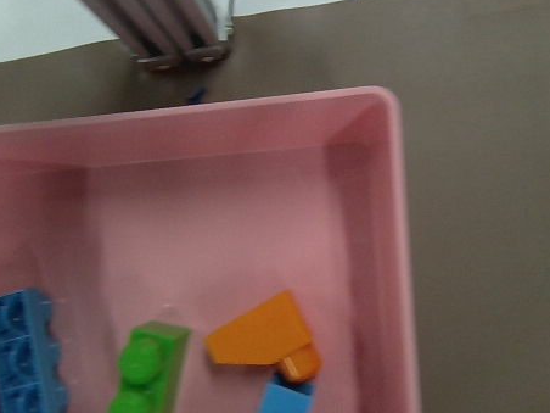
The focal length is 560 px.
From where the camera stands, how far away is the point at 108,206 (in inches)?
16.91

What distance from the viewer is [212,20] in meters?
0.38

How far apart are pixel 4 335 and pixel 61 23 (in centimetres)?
32.2

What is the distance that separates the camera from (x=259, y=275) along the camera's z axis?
0.41m

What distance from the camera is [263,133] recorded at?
14.71 inches

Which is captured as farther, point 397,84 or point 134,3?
point 397,84

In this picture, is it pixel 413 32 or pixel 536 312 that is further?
pixel 413 32

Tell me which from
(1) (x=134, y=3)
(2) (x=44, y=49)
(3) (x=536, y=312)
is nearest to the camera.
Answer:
(1) (x=134, y=3)

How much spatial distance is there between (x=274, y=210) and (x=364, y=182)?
0.07 metres

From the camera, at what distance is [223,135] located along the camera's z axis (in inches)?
14.73

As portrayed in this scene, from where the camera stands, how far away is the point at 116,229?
42.7cm

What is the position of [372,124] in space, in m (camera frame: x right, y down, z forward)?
(0.062, -0.051, 0.352)

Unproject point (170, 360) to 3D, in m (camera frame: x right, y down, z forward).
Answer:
(-0.069, 0.102, 0.377)

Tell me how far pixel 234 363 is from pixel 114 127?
18.6 cm

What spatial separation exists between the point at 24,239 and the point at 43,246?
16mm

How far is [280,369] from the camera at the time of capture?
0.38m

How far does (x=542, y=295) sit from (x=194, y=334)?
24.6cm

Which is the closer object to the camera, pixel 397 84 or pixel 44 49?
pixel 397 84

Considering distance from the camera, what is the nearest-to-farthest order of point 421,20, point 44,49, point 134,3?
point 134,3 → point 421,20 → point 44,49

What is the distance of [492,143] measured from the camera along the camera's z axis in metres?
0.40

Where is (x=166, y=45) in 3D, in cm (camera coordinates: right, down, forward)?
(-7.6, -11.2, 39.4)

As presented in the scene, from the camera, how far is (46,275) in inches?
17.00

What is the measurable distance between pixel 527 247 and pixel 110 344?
0.31 meters
